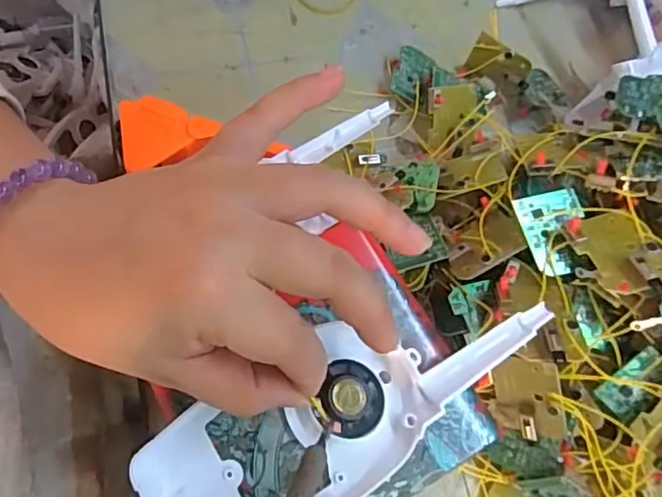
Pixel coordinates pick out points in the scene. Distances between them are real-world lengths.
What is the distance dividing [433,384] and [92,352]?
12.9cm

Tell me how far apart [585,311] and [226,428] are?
202 millimetres

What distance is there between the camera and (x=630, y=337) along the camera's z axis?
32.1 cm

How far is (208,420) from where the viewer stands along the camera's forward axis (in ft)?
0.737

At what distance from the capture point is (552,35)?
45.2cm

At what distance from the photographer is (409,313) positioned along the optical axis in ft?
0.854

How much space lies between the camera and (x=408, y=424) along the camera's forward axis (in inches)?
9.11

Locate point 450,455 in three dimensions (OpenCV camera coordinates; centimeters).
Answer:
(4.3, 7.9, 24.3)

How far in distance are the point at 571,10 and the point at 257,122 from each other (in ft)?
1.163

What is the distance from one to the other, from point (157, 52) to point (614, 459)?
14.01 inches

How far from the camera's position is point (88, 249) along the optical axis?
185 millimetres

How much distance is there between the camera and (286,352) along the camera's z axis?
0.609 ft

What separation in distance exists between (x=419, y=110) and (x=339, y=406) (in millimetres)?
238

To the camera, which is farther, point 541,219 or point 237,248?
point 541,219

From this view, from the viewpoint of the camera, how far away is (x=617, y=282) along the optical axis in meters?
0.301

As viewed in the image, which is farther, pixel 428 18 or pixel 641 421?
pixel 428 18

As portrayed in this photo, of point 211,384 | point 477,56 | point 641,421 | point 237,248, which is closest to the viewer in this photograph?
point 237,248

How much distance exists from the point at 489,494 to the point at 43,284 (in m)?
0.256

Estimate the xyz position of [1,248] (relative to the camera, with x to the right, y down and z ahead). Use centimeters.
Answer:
(-12.2, 0.1, 19.2)

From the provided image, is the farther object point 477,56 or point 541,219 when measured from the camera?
point 477,56

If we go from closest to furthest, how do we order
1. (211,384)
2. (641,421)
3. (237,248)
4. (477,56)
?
1. (237,248)
2. (211,384)
3. (641,421)
4. (477,56)

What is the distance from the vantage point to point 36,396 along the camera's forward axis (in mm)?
337

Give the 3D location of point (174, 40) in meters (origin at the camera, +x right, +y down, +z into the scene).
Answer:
(-0.115, -0.152, 0.385)
